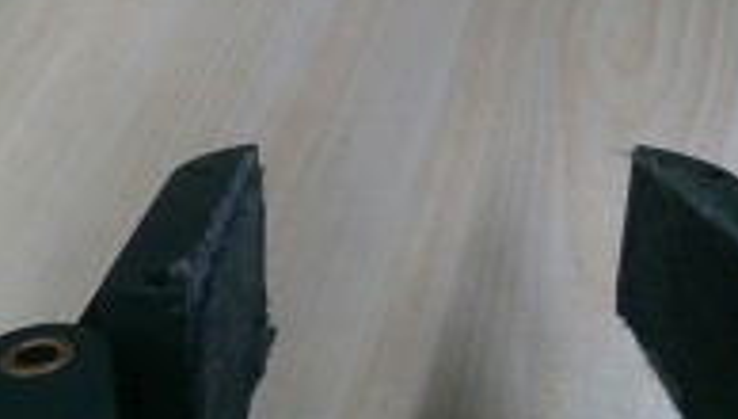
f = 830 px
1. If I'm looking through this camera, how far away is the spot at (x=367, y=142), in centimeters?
16.6
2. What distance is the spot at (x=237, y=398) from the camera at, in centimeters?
8.8
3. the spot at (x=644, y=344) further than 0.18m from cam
Nope
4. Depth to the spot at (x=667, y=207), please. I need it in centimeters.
9.2
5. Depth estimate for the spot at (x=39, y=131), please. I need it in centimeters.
16.7
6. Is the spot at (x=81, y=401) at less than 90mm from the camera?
Yep
